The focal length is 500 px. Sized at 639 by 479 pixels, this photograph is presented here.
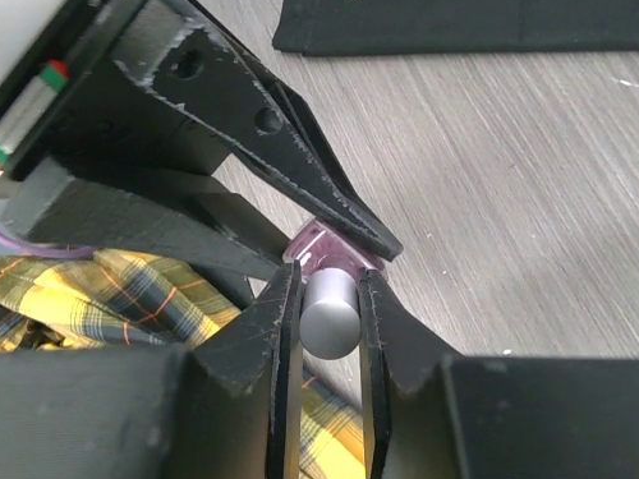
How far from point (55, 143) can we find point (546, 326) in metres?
0.37

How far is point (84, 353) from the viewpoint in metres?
0.04

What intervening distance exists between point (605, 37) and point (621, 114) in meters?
0.07

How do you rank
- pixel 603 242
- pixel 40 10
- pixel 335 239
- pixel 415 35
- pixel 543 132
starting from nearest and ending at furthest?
1. pixel 40 10
2. pixel 335 239
3. pixel 603 242
4. pixel 543 132
5. pixel 415 35

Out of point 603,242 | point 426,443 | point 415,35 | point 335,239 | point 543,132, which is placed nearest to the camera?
point 426,443

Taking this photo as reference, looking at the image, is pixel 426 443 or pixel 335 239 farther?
pixel 335 239

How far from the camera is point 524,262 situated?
399 millimetres

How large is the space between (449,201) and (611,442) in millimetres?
410

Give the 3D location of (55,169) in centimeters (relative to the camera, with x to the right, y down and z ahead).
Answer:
(-6.2, -1.7, 11.9)

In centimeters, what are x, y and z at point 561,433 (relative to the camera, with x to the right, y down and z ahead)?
(1.5, 1.2, 3.0)

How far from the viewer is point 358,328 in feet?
0.41

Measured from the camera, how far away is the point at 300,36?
48.5 cm

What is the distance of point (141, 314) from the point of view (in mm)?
442

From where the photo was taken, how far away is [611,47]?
388 millimetres

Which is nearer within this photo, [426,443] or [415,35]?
[426,443]

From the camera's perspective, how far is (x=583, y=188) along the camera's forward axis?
389 mm

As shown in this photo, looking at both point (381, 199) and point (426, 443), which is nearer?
point (426, 443)

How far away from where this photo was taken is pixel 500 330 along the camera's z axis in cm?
40.0

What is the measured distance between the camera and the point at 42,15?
0.363ft

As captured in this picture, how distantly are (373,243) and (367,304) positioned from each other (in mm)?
77

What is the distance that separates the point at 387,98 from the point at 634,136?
8.18 inches

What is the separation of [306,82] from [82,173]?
392 millimetres

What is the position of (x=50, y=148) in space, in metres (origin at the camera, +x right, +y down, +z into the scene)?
(-0.066, -0.022, 0.124)
